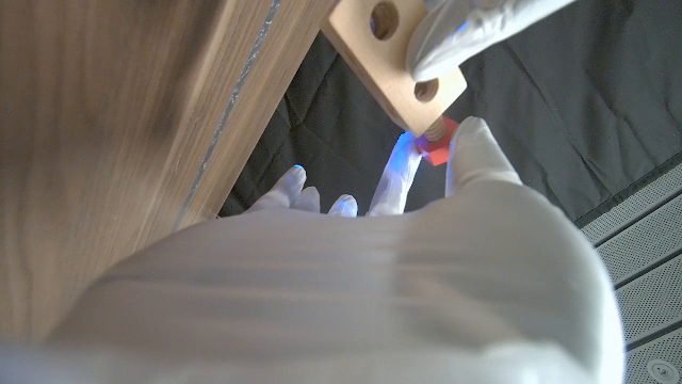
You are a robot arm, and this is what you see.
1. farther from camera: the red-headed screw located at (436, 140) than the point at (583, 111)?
No
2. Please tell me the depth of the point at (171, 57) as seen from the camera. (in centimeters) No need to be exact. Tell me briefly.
The depth of the point at (171, 57) is 15 centimeters.
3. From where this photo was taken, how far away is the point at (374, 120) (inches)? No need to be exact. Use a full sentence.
The point at (374, 120) has a depth from the camera of 21 inches.
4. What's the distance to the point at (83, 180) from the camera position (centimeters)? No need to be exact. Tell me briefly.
The depth of the point at (83, 180) is 15 centimeters.
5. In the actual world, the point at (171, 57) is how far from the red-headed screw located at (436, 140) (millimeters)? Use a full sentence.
Measured in 3D, the distance from the point at (171, 57) to the red-headed screw located at (436, 140) is 174 millimeters.
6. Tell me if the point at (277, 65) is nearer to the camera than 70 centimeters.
Yes
